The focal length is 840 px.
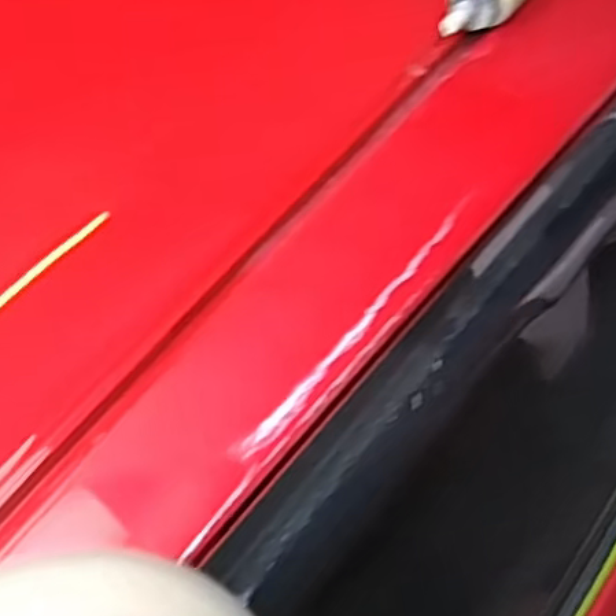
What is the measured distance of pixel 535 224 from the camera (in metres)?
0.634

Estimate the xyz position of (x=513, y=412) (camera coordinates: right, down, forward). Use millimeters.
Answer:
(373, 191, 1510)

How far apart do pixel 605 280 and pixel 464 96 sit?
108.8 cm

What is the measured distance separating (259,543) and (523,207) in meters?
0.319

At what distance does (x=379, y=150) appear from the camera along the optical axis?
25.48 inches

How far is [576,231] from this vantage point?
0.664 metres

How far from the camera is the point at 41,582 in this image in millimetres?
418

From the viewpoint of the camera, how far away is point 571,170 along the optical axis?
0.668 metres

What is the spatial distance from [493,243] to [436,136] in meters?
0.100

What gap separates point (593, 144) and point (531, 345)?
2.863 ft

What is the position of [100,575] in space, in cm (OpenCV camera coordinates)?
(-10.7, 13.9, 42.4)

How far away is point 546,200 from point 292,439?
0.282 metres

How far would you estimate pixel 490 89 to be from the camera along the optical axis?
694 mm

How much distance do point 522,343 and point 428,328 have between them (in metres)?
0.986

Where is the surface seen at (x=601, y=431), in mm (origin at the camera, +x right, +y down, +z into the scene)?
(562, 238, 1593)

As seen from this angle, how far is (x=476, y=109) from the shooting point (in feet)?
2.232

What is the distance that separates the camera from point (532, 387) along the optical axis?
151.8cm

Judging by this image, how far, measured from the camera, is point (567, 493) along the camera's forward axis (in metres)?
1.527
